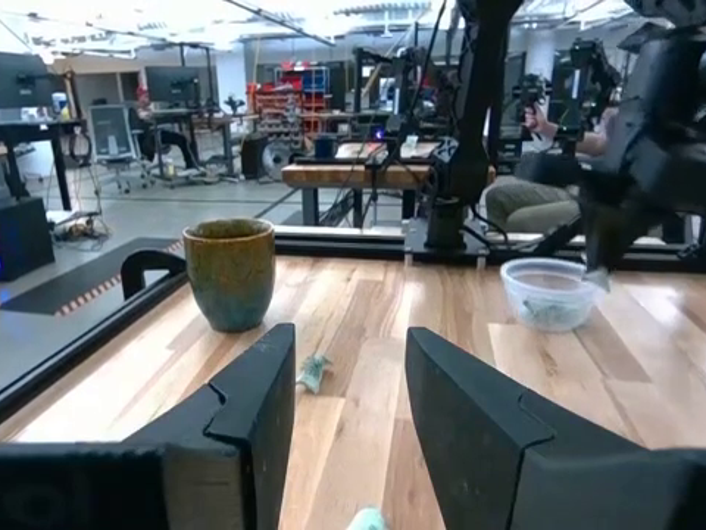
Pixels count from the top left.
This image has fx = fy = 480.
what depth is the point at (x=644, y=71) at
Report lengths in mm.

409 millimeters

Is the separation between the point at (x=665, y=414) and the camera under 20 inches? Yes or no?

yes

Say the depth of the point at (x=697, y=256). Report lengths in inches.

27.3 inches

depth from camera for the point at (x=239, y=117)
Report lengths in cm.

514.9 centimeters

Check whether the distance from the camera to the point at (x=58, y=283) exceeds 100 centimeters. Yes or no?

yes

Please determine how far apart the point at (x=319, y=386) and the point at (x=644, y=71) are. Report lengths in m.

0.383 meters

